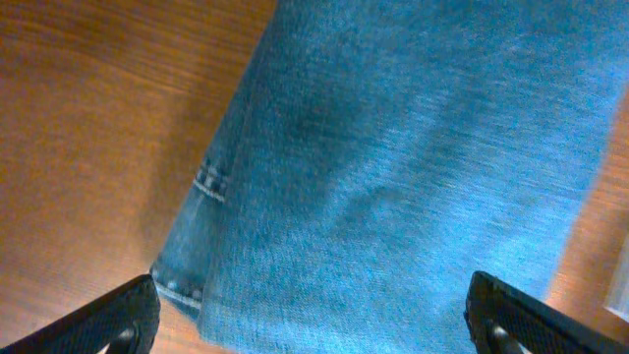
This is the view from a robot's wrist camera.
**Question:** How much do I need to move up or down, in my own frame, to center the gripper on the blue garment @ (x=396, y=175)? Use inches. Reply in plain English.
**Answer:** The blue garment is 0.3 inches up.

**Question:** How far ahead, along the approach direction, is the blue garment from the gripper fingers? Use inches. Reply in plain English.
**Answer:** About 2.5 inches along the axis.

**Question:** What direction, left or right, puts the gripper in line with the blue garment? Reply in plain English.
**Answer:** I'm going with right.

